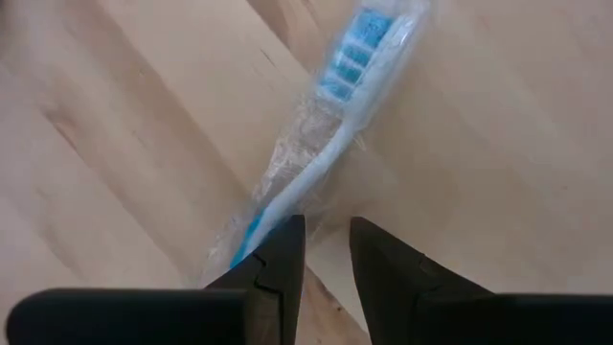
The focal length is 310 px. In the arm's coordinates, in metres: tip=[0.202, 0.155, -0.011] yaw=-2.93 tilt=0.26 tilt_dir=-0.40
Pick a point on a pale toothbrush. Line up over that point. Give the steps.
Pale toothbrush: pixel (316, 164)
Where the gripper would land: (336, 225)
Error right in the image ≈ -0.006 m
Error up in the image ≈ 0.023 m
Image right, in the arm's axes = (cos(yaw), sin(yaw)) = (cos(-2.93), sin(-2.93)) = (-0.978, -0.210)
Image up, in the arm's axes = (-sin(yaw), cos(yaw)) = (0.210, -0.978)
Move = error right × image right + error up × image up = -0.006 × (-0.978, -0.210) + 0.023 × (0.210, -0.978) = (0.011, -0.021) m
Goal = tip + move = (0.202, 0.155) + (0.011, -0.021) = (0.213, 0.134) m
Length of the move = √(0.011² + (-0.021)²) = 0.024 m
Lined up to begin with (within 0.02 m)? 0.024 ≥ 0.02, so no
